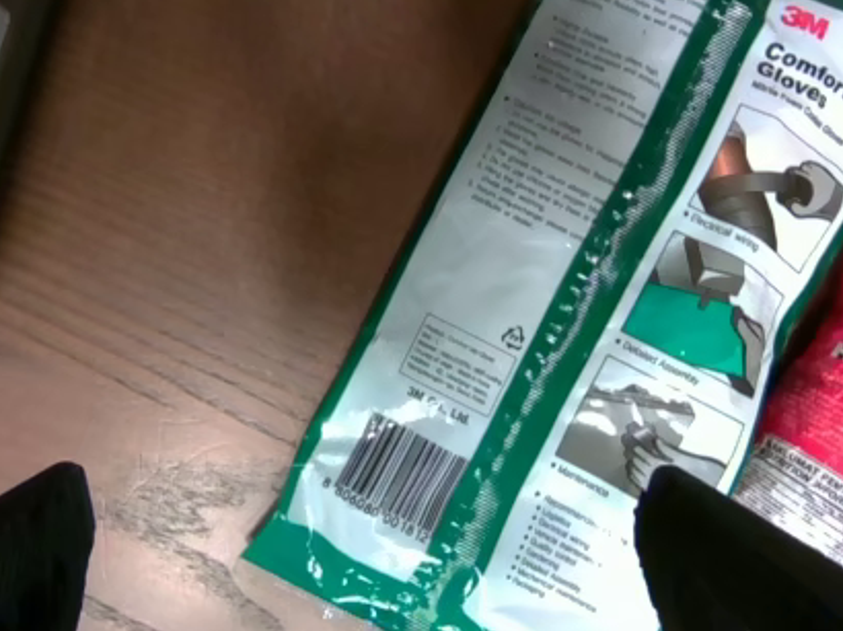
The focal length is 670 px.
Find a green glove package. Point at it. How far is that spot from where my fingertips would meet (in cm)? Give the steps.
Where the fingertips would meet: at (348, 508), depth ≈ 9.5 cm
Green glove package: at (737, 38), depth ≈ 22.2 cm
Ahead = object depth − fingertip depth = 22.2 − 9.5 = 12.7 cm
Right of the fingertips ≈ 12.9 cm
Down from the fingertips ≈ -11.2 cm
Distance = √(ahead² + right² + down²) = √(12.7² + 12.9² + (-11.2)²) = 21.3 cm
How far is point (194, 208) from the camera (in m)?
0.233
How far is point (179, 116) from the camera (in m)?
0.232
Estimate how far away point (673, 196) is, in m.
0.220
